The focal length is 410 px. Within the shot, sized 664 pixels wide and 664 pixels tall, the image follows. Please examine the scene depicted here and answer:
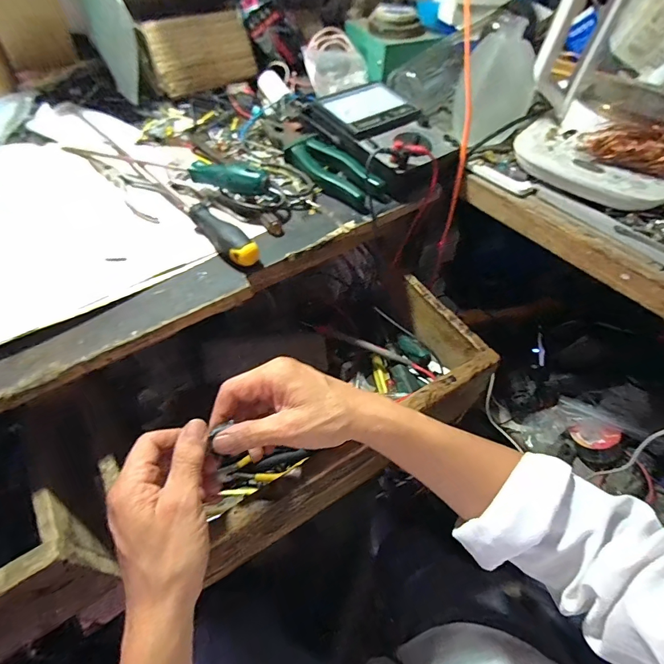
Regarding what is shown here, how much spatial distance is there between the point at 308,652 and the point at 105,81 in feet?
2.75

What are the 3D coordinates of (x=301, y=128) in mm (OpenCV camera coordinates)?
(-40, -271, 539)

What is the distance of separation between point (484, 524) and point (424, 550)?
264 millimetres

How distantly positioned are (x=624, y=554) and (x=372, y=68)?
63.0 centimetres

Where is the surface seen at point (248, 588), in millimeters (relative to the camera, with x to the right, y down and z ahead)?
(-105, 321, 508)

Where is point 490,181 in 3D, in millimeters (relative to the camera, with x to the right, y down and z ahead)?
(188, -178, 480)

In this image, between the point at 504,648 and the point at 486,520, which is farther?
the point at 504,648

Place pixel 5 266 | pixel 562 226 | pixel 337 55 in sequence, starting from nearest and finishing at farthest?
pixel 5 266 → pixel 562 226 → pixel 337 55

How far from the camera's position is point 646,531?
1.026 feet

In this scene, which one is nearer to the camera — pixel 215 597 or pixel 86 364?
pixel 86 364

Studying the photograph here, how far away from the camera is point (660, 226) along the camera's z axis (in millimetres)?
408

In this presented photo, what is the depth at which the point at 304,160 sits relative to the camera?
0.48 metres

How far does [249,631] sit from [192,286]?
41.6 cm

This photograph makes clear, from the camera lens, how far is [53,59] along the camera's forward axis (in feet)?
1.87

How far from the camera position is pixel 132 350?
0.35 meters

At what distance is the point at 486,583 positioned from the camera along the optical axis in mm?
532

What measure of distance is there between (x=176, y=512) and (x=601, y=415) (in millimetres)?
653

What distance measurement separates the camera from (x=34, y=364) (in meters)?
0.33

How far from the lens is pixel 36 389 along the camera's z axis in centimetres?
32.4

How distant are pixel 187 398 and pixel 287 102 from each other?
0.43 metres

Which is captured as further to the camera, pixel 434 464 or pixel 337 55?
pixel 337 55

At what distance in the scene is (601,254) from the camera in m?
0.41

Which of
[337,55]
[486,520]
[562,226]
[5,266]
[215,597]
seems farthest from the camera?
[337,55]
